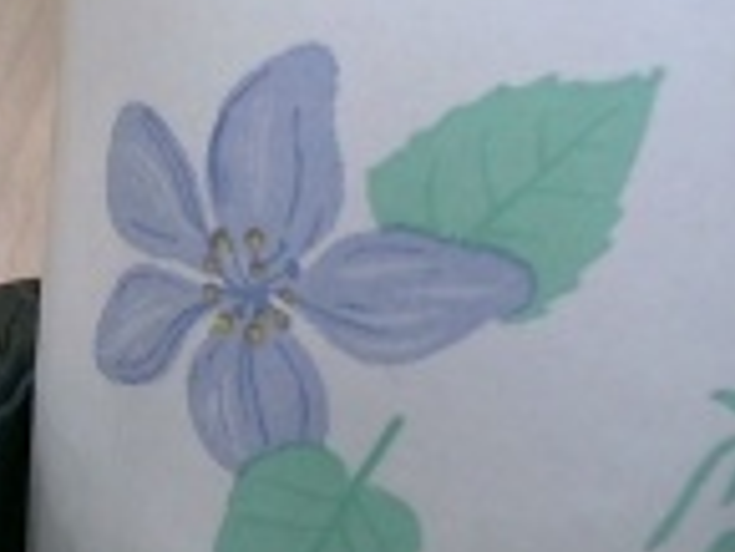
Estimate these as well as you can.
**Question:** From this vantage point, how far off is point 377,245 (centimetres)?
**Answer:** 6.3 cm.

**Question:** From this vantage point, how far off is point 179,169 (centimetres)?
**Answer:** 6.7 cm.

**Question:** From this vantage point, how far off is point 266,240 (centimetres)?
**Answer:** 6.5 cm.

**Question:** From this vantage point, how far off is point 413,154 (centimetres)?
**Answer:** 6.3 cm.

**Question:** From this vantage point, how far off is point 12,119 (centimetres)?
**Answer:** 21.0 cm.

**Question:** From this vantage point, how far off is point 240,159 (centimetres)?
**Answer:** 6.5 cm.

